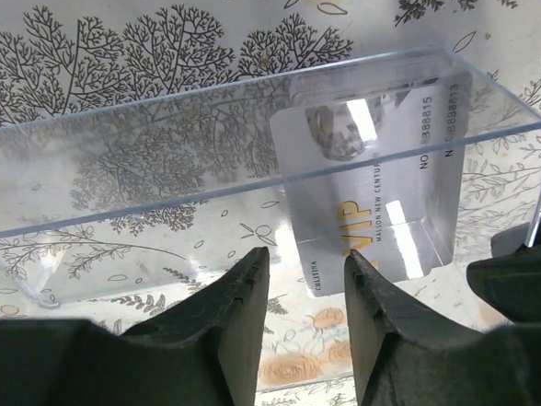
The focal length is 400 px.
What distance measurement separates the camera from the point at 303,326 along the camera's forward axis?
22.6 cm

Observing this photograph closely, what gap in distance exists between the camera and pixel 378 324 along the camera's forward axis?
77mm

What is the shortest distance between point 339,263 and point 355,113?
0.210 feet

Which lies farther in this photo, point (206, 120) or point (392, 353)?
point (206, 120)

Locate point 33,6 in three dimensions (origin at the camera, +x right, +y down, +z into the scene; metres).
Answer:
(-0.068, -0.056, 0.121)

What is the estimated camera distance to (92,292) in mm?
198

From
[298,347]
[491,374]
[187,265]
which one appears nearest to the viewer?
[491,374]

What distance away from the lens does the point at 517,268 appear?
9.8 cm

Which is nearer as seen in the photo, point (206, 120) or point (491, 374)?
point (491, 374)

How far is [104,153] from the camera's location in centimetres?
15.1

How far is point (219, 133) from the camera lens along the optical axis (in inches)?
5.81

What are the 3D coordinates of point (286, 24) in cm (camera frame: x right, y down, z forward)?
(0.5, -5.6, 12.5)

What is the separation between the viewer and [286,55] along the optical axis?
131 millimetres

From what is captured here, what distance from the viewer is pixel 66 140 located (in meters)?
0.15

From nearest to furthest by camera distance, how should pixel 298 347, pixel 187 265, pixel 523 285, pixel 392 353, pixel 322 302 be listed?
pixel 392 353 < pixel 523 285 < pixel 187 265 < pixel 322 302 < pixel 298 347

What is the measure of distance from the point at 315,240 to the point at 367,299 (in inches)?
2.21

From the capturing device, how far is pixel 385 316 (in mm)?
80

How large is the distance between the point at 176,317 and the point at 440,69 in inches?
4.08

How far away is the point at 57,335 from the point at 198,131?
0.388 feet

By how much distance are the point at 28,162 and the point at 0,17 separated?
5.0 centimetres

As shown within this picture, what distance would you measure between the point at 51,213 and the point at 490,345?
171 mm

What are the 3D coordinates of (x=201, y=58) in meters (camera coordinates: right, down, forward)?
(-0.022, -0.047, 0.131)

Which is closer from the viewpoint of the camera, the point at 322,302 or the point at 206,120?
the point at 206,120
